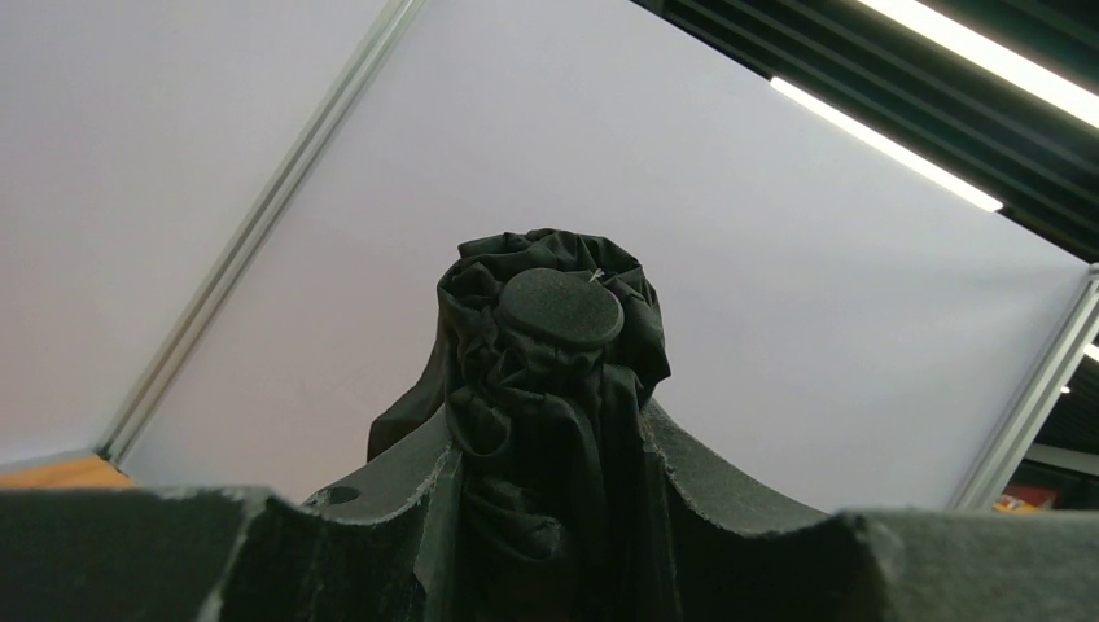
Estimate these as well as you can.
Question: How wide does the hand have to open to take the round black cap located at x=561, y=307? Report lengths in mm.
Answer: Just about 24 mm.

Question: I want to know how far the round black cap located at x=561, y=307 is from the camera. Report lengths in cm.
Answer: Estimated at 10.8 cm.

